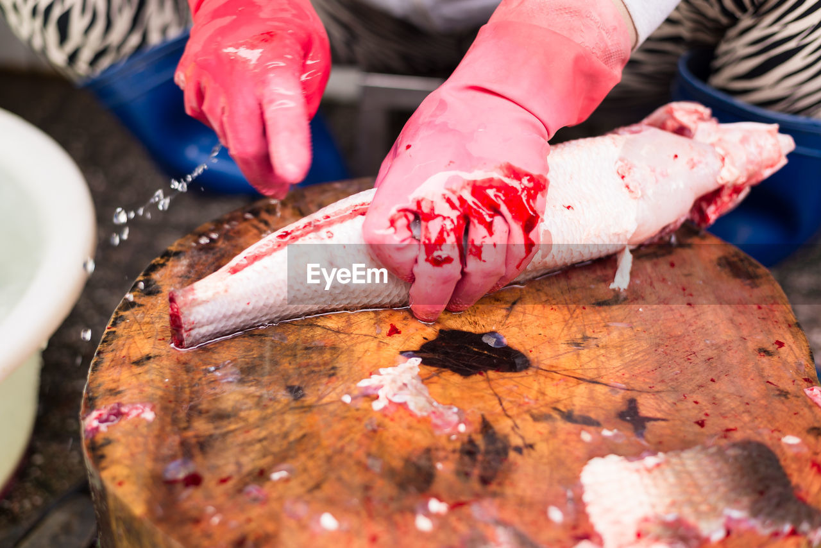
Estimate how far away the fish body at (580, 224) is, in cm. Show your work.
Opposite edges: (172, 327), (793, 150)
Physical size ≈ 37.2 cm
Apparent size = √((793 − 172)² + (327 − 150)²) = 646 px
Focal length ≈ 1410 px
Depth = focal length × physical size ÷ apparent size = 1410 × 37.2 ÷ 646 = 81.2 cm
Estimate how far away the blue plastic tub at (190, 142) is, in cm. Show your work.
Opposite edges: (123, 60), (324, 182)
Physical size ≈ 18.3 cm
Apparent size = √((324 − 123)² + (182 − 60)²) = 235 px
Depth = focal length × physical size ÷ apparent size = 1410 × 18.3 ÷ 235 = 109.8 cm
